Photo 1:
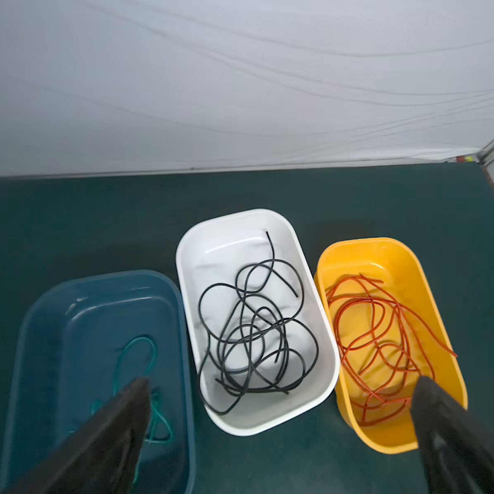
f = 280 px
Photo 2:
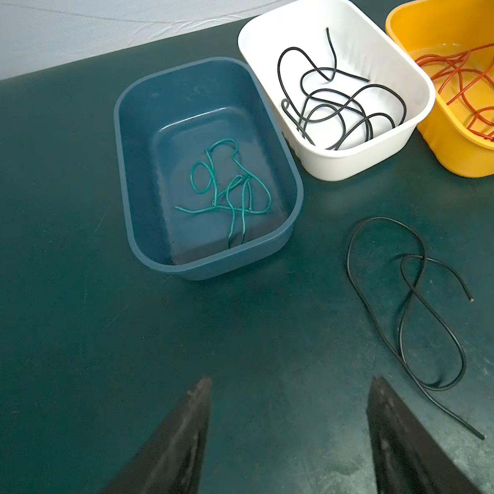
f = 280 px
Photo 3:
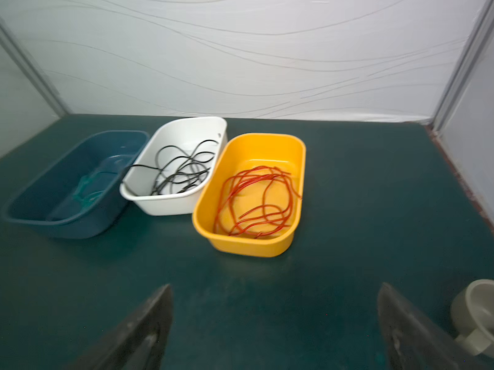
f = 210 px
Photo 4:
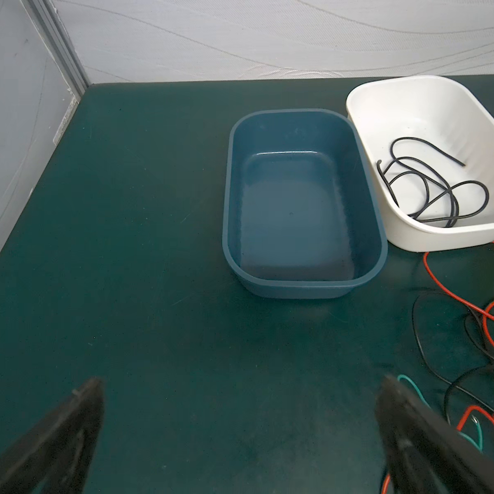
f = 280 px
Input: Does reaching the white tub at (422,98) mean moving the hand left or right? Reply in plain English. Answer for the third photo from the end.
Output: With the gripper as reference, the white tub at (422,98) sits to the right.
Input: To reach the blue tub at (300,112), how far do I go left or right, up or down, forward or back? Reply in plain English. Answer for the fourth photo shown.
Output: Measured from the fingertips in the gripper frame, the blue tub at (300,112) lies 9.3 cm right, 6.2 cm up and 34.8 cm forward.
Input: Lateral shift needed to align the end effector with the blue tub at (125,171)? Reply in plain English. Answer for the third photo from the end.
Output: Laterally, the blue tub at (125,171) lies away from the gripper tips by 15.5 cm left.
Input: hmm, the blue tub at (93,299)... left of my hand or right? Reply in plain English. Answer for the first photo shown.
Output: The lateral correction needed for the blue tub at (93,299) is to the left.
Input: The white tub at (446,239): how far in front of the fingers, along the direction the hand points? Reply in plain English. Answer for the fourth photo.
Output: The along-axis distance from the fingertips to the white tub at (446,239) works out to 19.7 cm.
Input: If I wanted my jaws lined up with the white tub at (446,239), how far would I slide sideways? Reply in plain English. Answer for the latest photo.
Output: In the left-right direction, the white tub at (446,239) is displaced from the claw by 22.7 cm right.
